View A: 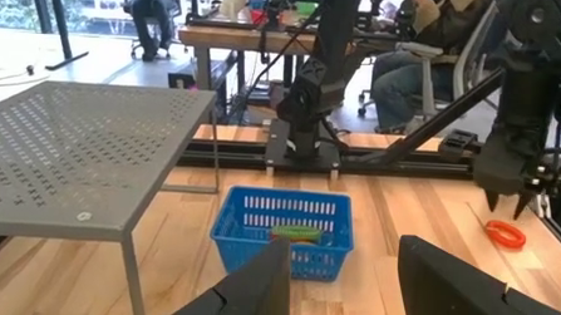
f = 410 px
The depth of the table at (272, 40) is 1.87 meters.
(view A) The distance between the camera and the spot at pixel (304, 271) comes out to 0.45 meters.
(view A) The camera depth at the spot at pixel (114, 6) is 4.04 meters.
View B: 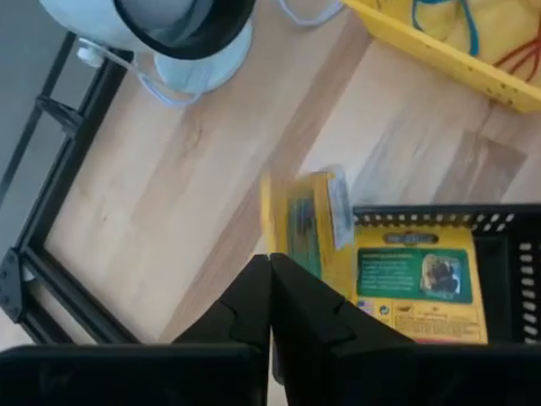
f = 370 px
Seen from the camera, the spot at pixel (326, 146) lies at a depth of 0.30 meters.
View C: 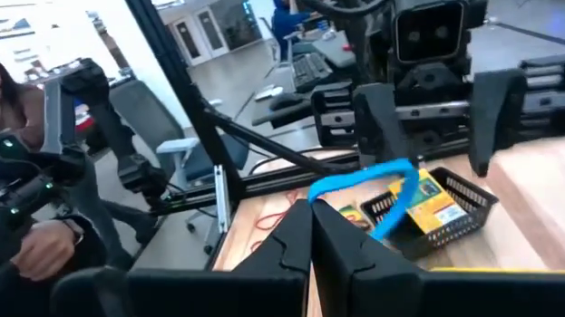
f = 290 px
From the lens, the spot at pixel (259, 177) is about 0.75 meters away.
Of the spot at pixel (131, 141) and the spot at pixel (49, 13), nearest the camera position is the spot at pixel (131, 141).
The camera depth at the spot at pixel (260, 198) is 0.70 meters.
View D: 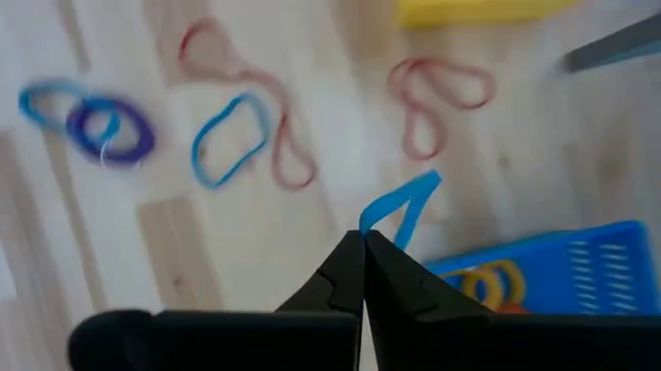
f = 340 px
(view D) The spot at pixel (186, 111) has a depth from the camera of 0.24 meters.
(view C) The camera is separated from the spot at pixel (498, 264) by 0.37 meters.
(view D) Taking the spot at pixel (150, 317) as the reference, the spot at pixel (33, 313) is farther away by 0.19 meters.
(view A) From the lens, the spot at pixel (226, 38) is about 1.89 meters away.
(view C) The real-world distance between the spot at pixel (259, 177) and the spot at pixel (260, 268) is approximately 0.69 meters.
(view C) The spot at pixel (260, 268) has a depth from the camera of 0.06 meters.
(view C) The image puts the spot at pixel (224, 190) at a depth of 0.67 meters.
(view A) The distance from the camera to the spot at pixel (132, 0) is 3.67 meters.
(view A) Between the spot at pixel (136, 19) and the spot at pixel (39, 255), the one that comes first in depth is the spot at pixel (39, 255).
